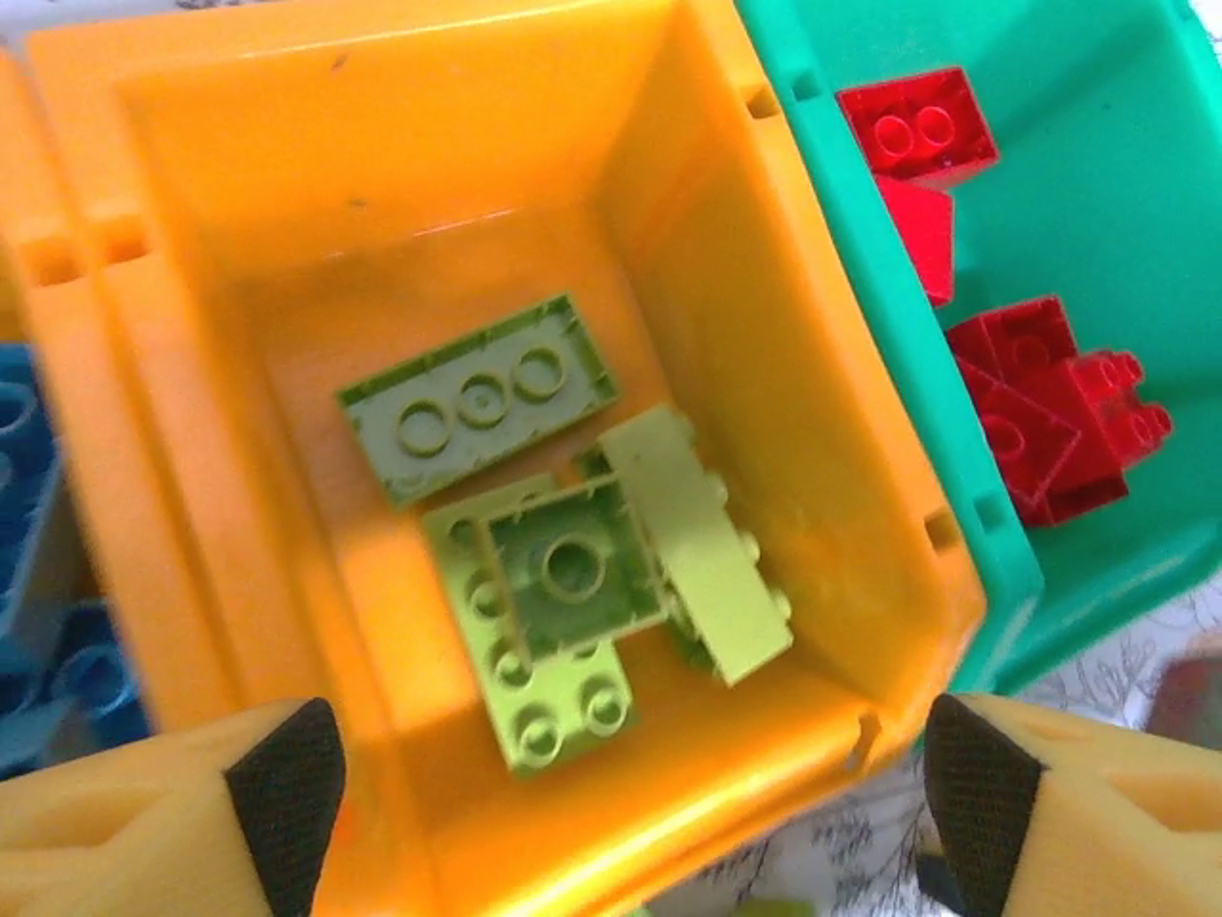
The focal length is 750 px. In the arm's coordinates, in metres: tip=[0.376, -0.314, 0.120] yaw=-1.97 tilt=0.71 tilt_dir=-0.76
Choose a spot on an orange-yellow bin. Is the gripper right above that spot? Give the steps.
Orange-yellow bin: pixel (170, 381)
Spot straight below the gripper: (534, 682)
Error right in the image ≈ -0.061 m
Error up in the image ≈ 0.048 m
Image right, in the arm's axes = (cos(yaw), sin(yaw)) = (cos(-1.97), sin(-1.97)) = (-0.389, -0.921)
Image up, in the arm's axes = (-sin(yaw), cos(yaw)) = (0.921, -0.389)
Move = error right × image right + error up × image up = -0.061 × (-0.389, -0.921) + 0.048 × (0.921, -0.389) = (0.068, 0.038) m
Goal = tip + move = (0.376, -0.314) + (0.068, 0.038) = (0.444, -0.276) m
Length of the move = √(0.068² + 0.038²) = 0.078 m
Lined up (within 0.02 m)? 0.078 ≥ 0.02, so no
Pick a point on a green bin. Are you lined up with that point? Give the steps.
Green bin: pixel (1106, 230)
Spot straight below the gripper: (534, 682)
Error right in the image ≈ 0.157 m
Error up in the image ≈ 0.117 m
Image right, in the arm's axes = (cos(yaw), sin(yaw)) = (cos(-1.97), sin(-1.97)) = (-0.389, -0.921)
Image up, in the arm's axes = (-sin(yaw), cos(yaw)) = (0.921, -0.389)
Move = error right × image right + error up × image up = 0.157 × (-0.389, -0.921) + 0.117 × (0.921, -0.389) = (0.047, -0.190) m
Goal = tip + move = (0.376, -0.314) + (0.047, -0.190) = (0.423, -0.504) m
Length of the move = √(0.047² + (-0.190)²) = 0.196 m
Lined up (within 0.02 m)? 0.196 ≥ 0.02, so no
